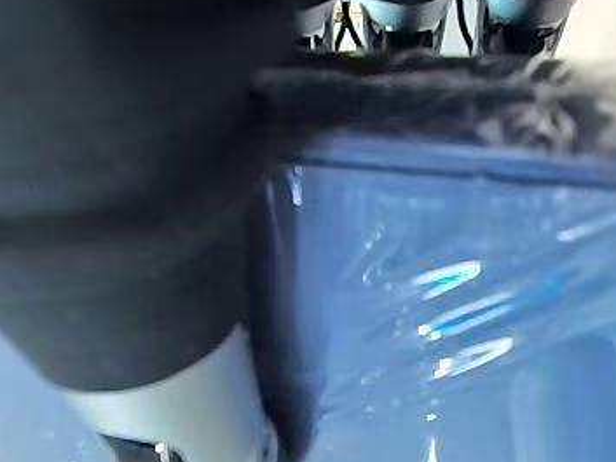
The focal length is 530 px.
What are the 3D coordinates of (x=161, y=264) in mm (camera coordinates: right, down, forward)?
(-18, 4, 68)

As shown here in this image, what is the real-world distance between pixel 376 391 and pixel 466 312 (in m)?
0.025

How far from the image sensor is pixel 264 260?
3.11 inches

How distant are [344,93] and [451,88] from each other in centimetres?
1.8

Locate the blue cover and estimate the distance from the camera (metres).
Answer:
(587, 441), 0.088 metres

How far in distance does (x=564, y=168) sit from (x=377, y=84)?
0.112 ft

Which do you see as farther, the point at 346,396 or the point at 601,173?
the point at 346,396

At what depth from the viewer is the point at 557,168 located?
3.06 inches

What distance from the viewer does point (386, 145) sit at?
0.278ft

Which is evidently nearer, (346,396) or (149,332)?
(149,332)

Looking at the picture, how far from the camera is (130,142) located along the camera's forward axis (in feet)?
0.211

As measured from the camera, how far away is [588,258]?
80 millimetres

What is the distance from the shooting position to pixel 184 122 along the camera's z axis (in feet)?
0.222

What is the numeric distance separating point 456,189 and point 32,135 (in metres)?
0.057

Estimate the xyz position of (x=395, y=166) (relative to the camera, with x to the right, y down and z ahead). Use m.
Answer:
(0.014, -0.010, 0.085)

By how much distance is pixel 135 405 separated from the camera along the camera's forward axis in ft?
0.275

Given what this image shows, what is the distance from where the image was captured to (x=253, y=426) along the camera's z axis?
0.328 ft
